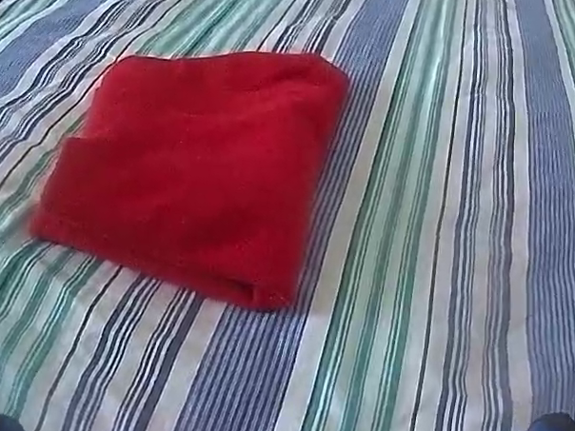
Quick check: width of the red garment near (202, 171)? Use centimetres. Something like 19.1 centimetres.
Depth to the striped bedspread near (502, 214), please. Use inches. Somewhere near 17.6 inches.
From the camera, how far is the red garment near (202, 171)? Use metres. I'd say 0.419 metres.
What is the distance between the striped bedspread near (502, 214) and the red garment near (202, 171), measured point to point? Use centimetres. 23.8 centimetres or so.
